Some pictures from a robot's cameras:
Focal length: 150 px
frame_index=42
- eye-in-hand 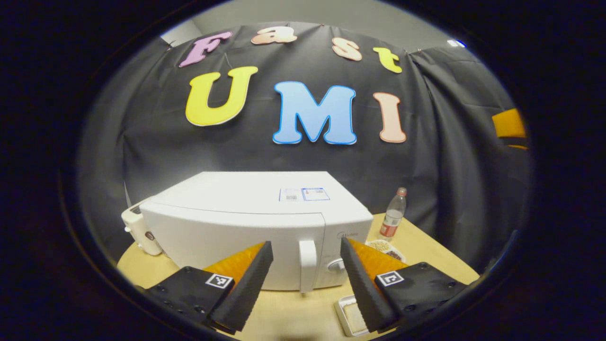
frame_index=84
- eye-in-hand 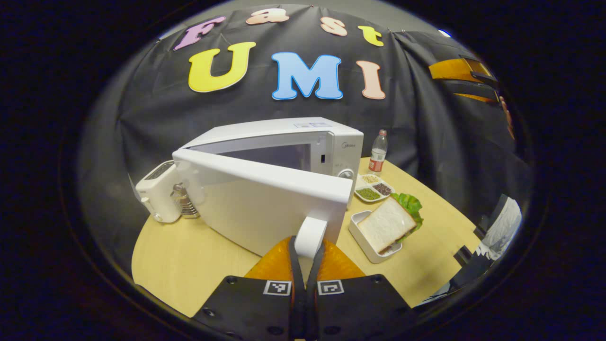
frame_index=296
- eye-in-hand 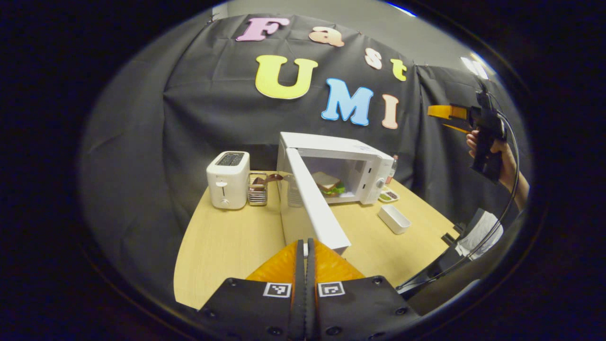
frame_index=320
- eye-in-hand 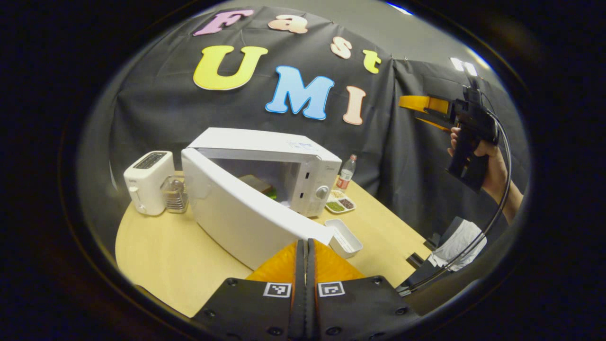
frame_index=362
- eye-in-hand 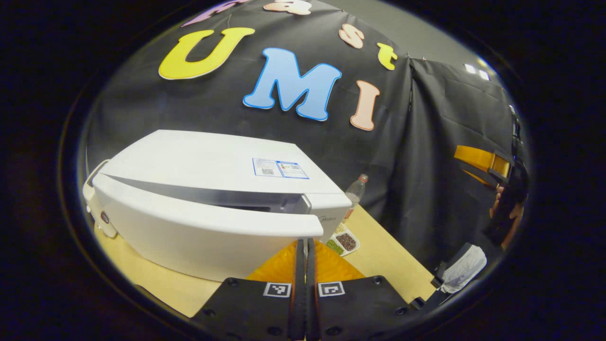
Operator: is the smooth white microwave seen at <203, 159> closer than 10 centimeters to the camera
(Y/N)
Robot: N
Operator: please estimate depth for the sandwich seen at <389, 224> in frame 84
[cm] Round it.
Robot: 29 centimeters
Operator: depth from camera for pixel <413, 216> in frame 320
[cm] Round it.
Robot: 94 centimeters
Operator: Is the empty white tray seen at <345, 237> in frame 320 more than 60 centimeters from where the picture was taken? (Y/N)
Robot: N
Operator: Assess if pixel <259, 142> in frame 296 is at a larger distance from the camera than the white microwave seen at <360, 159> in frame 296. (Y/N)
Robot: Y
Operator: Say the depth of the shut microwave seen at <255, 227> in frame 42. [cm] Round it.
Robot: 18 centimeters
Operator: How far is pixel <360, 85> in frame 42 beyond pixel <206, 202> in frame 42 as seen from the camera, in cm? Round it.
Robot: 36 centimeters
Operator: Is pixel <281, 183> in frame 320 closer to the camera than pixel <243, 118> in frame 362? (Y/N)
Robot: N
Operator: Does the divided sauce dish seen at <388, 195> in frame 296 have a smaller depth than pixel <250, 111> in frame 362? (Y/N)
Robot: N
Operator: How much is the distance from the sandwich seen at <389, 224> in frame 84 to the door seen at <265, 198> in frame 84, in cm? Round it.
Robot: 28 centimeters
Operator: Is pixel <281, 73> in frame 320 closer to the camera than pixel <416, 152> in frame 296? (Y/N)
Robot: Y
